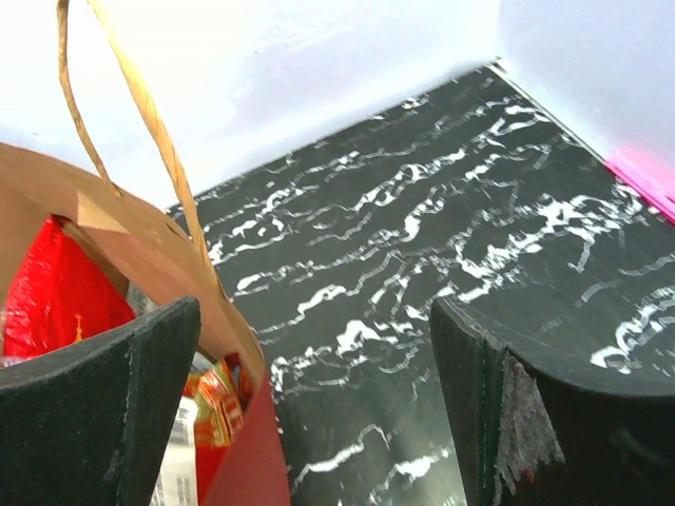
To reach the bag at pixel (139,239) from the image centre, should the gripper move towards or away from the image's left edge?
towards
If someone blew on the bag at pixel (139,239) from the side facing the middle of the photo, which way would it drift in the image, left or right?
left
